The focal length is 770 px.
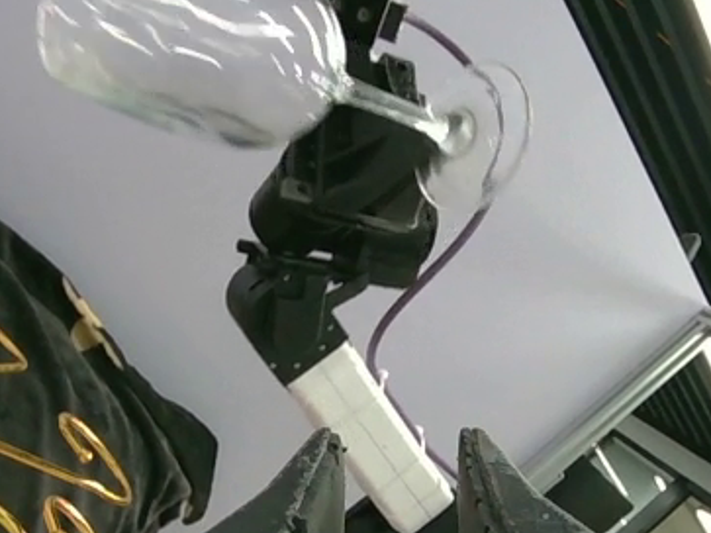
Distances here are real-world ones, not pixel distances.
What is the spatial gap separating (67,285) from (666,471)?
4823mm

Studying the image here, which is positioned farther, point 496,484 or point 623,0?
point 623,0

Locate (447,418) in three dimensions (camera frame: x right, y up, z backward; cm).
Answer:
(12.0, -19.9, -98.4)

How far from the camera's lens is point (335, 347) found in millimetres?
531

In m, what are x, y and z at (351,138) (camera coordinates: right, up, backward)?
(-0.002, 0.067, -0.411)

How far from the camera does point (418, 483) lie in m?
0.580

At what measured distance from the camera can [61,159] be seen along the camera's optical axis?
76.9cm

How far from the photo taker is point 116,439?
2.338 feet

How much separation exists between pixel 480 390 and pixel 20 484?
56.8 centimetres

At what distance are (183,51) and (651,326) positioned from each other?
947mm

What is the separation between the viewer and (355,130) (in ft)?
1.344

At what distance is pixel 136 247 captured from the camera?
31.84 inches

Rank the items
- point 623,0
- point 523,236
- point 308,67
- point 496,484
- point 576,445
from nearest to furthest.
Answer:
point 496,484 → point 308,67 → point 523,236 → point 576,445 → point 623,0

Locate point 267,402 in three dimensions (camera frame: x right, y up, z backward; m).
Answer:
(-0.103, -0.161, -0.896)

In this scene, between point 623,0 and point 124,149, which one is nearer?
point 124,149

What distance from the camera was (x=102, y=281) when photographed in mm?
805

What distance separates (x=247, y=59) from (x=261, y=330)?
275 mm

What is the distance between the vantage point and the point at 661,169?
3.178 m

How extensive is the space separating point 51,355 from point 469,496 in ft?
2.093

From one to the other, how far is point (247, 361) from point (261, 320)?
38.5 centimetres

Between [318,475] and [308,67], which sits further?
[308,67]

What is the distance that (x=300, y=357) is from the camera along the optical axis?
0.517m

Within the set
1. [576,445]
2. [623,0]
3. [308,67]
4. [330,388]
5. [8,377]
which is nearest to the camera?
[308,67]
